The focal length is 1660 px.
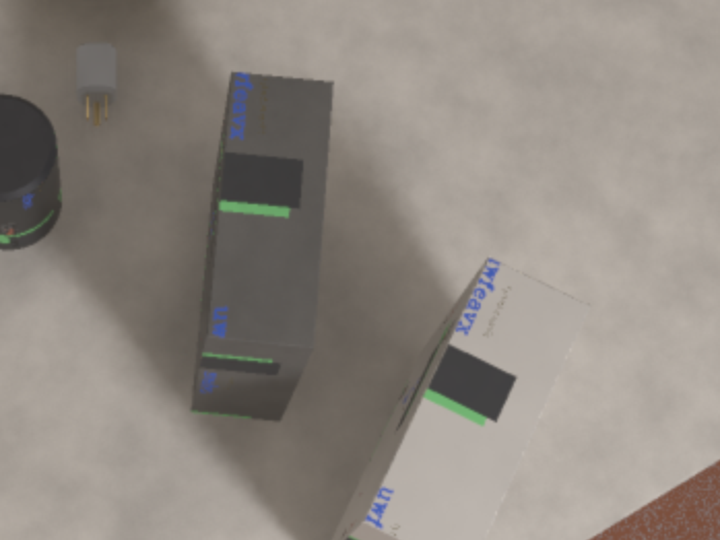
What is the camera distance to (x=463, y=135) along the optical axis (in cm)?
121.3

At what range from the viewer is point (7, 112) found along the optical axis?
1.054m

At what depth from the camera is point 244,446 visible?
1124 millimetres

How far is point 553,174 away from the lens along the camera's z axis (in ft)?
3.982

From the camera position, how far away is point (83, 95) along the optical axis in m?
1.157

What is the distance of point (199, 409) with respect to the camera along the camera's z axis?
1112 millimetres

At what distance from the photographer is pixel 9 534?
3.554ft

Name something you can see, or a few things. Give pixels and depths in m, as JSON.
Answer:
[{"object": "can", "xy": [3, 172], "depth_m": 1.042}]

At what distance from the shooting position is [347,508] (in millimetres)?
1112
